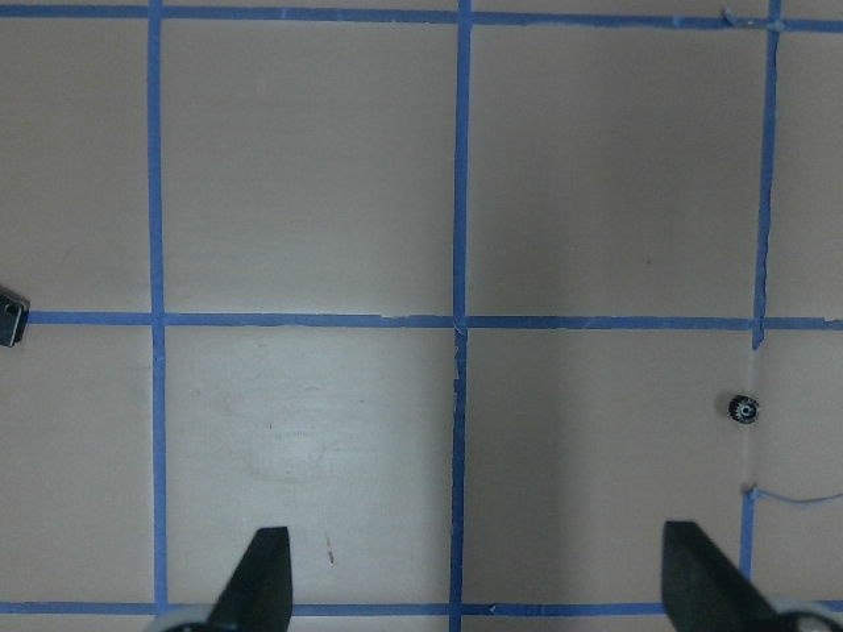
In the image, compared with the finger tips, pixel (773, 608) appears lower.
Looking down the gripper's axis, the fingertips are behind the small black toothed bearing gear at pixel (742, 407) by 0.330 meters.
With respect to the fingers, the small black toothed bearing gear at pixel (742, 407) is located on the right.
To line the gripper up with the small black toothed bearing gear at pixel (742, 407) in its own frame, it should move 0.241 meters right and 0.052 meters down.
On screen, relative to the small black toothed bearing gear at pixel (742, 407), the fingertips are lower.
